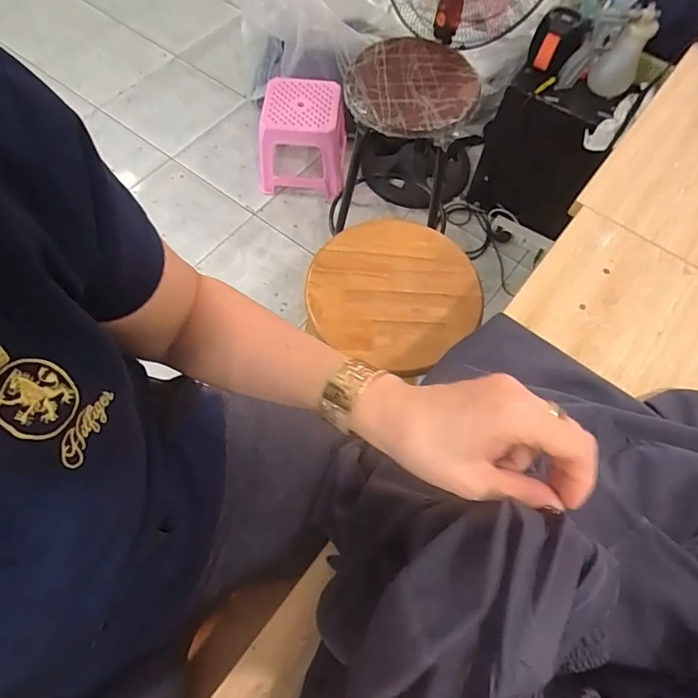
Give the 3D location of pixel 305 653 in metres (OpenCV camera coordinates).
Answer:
(-0.038, 0.270, 0.424)

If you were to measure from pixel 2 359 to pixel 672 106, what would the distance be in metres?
0.874

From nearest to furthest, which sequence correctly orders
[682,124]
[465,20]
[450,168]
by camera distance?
1. [682,124]
2. [465,20]
3. [450,168]

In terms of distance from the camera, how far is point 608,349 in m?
0.556

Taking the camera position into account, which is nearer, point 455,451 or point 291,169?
point 455,451

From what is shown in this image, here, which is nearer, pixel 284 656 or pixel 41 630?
pixel 41 630

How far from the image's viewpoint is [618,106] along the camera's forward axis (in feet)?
3.883

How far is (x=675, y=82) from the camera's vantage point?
73.2cm

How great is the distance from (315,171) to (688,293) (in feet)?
4.396

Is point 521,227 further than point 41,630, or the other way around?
point 521,227

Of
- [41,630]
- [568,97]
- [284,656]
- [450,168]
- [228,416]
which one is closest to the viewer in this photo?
[41,630]

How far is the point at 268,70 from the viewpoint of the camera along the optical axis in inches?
61.73

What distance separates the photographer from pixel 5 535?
207 mm

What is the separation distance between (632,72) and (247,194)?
1.150 meters

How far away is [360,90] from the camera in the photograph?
98.8 centimetres

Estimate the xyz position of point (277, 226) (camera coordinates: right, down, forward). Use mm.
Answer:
(-231, -395, 1546)

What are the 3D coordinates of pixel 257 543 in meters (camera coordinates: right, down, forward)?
(-0.086, 0.183, 0.451)

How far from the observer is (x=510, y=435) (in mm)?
262

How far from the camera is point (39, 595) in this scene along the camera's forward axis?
0.791ft

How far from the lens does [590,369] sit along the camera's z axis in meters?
0.529

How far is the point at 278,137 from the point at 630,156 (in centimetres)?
103.1

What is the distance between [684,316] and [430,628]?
527 mm

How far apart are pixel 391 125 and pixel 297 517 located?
2.704 ft
